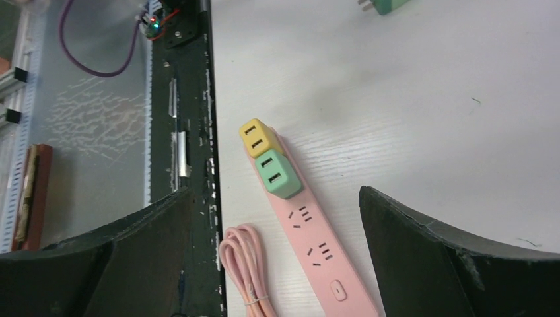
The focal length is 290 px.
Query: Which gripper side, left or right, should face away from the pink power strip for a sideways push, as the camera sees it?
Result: left
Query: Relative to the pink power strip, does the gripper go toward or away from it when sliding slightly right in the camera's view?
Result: toward
